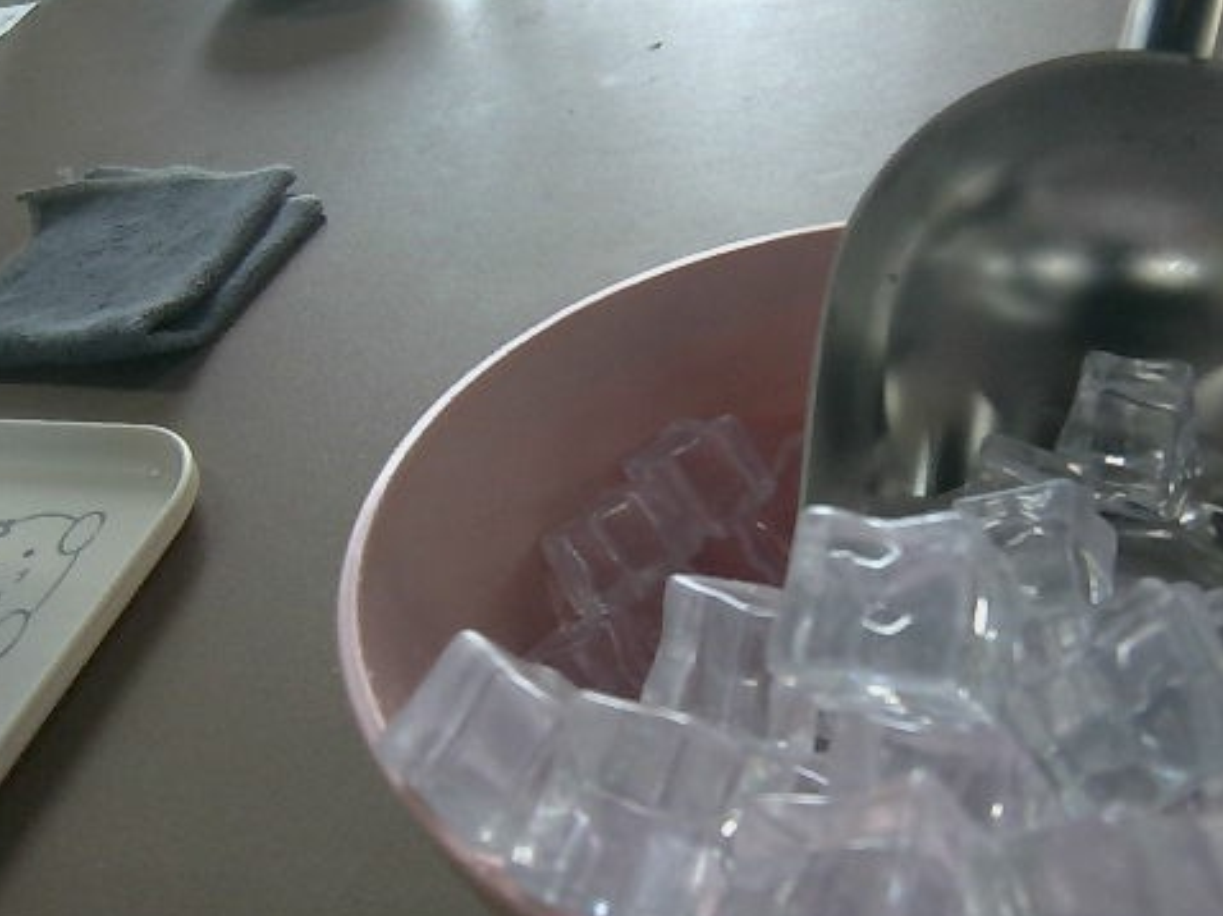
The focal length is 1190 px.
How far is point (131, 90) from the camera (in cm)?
62.8
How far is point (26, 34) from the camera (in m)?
0.722
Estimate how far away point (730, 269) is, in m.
0.256
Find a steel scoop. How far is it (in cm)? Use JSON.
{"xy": [1137, 200], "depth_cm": 21.8}
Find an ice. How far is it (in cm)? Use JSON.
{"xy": [466, 743], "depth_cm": 17.5}
